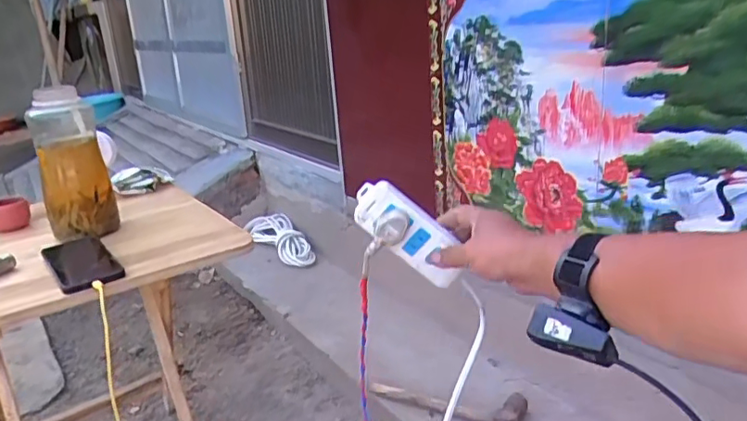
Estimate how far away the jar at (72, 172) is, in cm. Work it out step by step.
Endpoints: (53, 86), (88, 235)
Real size ≈ 24.4 cm
Apparent size = sqrt((88 - 53)^2 + (235 - 86)^2) = 153 px
Focal length ≈ 570 px
Depth = focal length * real size / apparent size = 570 * 24.4 / 153 = 90.9 cm
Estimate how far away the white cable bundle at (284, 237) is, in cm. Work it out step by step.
Endpoints: (259, 216), (306, 267)
Real size ≈ 23.3 cm
Apparent size = sqrt((306 - 259)^2 + (267 - 216)^2) = 69 px
Depth = focal length * real size / apparent size = 570 * 23.3 / 69 = 192.5 cm
